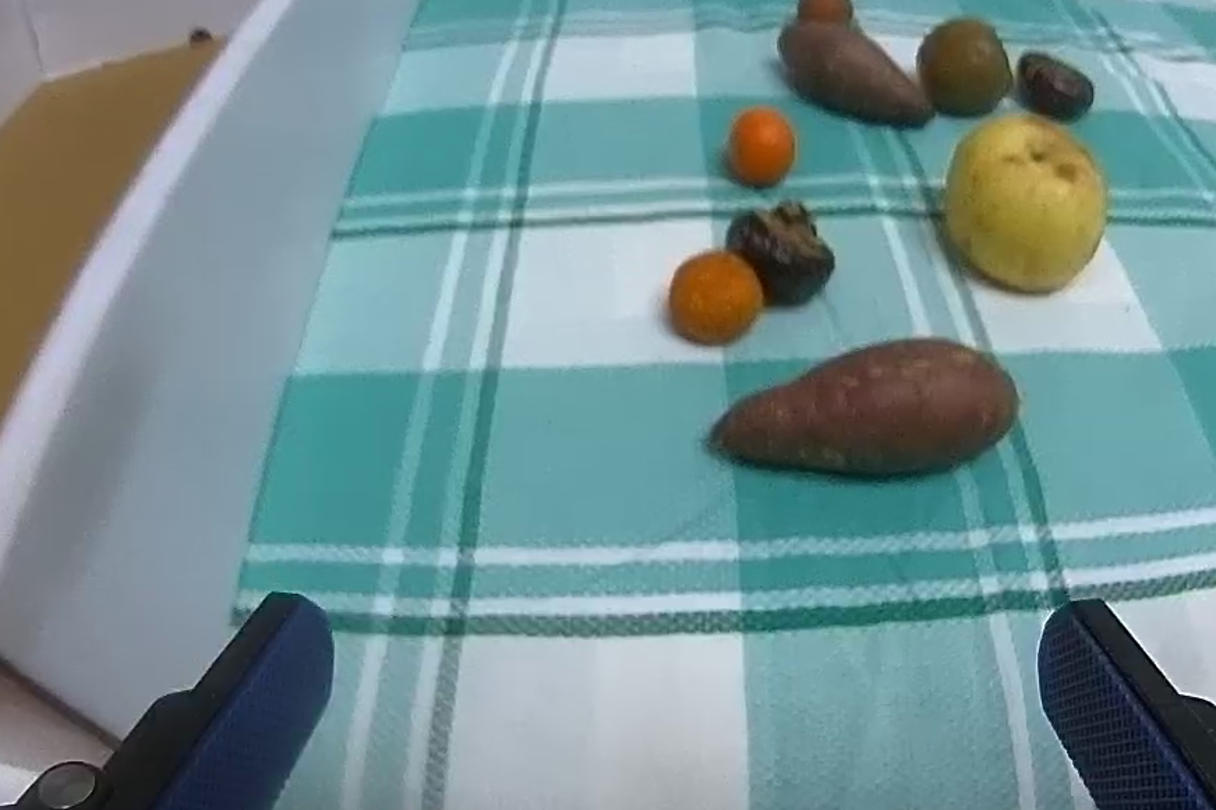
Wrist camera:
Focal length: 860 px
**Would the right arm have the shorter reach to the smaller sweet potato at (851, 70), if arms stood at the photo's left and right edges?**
Yes

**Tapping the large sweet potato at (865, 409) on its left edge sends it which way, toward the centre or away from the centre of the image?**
Away from the centre

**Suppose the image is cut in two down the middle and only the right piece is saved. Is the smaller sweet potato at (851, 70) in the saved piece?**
Yes

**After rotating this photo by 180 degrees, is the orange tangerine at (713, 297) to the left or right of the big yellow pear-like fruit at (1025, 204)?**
Right

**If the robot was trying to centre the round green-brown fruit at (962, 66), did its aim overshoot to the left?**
Yes

